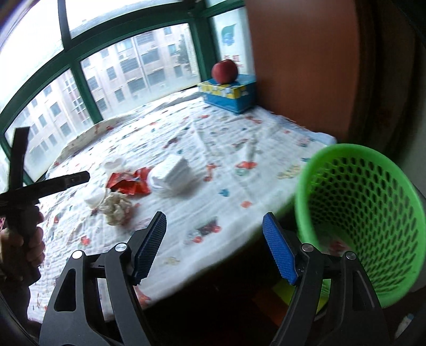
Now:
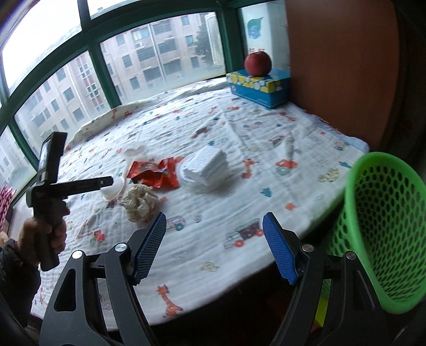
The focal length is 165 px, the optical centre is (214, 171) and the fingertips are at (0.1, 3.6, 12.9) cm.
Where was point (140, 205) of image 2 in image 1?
[115, 210]
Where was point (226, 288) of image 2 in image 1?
[186, 279]
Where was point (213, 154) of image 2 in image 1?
[176, 162]
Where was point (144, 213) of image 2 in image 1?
[120, 217]
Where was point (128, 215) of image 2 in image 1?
[107, 219]
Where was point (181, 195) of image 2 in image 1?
[151, 200]
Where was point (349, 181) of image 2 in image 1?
[304, 175]
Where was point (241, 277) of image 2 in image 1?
[198, 270]
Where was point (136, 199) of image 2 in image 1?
[112, 205]
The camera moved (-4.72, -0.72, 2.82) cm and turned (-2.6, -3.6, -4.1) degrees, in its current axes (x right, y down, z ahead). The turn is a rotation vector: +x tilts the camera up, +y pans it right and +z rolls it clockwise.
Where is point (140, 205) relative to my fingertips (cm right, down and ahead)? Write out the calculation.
Match in image 1: (115, 210)
Lens distortion: too large to triangulate
Depth ~ 22.9 cm
Right of the camera ~ -11.3 cm
Down from the camera ~ 5.2 cm
Offset = (right, down, depth) - fingertips = (-11.3, 5.2, 22.9) - (0.1, 3.6, 12.9) = (-11.4, 1.6, 10.0) cm
Between the fingers? no
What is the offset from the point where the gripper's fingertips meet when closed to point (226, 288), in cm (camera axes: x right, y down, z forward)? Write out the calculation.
Match in image 1: (186, 279)
Lens distortion: too large to triangulate
Depth ~ 15.1 cm
Right of the camera ~ 1.4 cm
Down from the camera ~ 13.2 cm
Offset = (right, down, depth) - fingertips = (1.4, 13.2, 15.1) - (0.1, 3.6, 12.9) = (1.3, 9.6, 2.2) cm
Between the fingers? no
